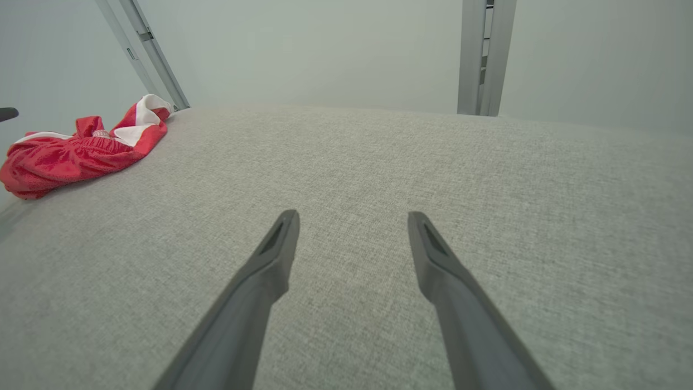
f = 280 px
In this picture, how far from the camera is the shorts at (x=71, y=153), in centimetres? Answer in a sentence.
Relative to the camera, the shorts at (x=71, y=153) sits at a depth of 29.0 cm.

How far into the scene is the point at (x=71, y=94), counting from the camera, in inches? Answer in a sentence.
From the lens, the point at (x=71, y=94) is about 28.4 in away.

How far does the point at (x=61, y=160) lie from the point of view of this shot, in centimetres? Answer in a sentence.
The point at (x=61, y=160) sits 29.1 cm from the camera.

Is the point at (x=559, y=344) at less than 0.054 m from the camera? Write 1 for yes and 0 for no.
0

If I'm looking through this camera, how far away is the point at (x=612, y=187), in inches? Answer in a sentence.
The depth of the point at (x=612, y=187) is 6.0 in.

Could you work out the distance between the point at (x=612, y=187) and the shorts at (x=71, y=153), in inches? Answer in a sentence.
distance from the point at (x=612, y=187) to the shorts at (x=71, y=153) is roughly 18.7 in

